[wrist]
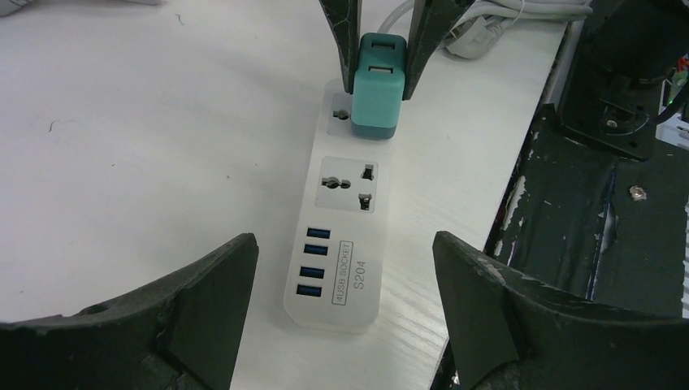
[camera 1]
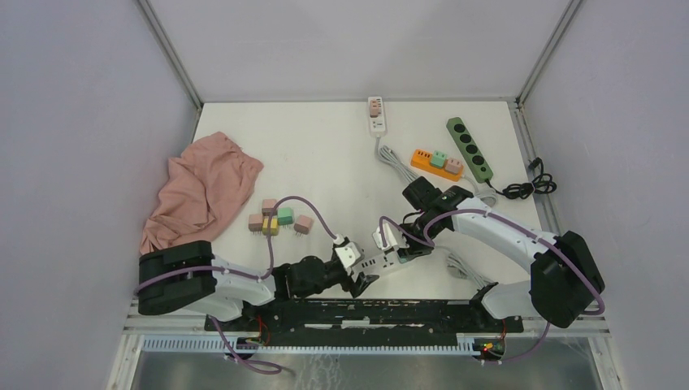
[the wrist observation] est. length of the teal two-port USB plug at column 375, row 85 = 6 centimetres
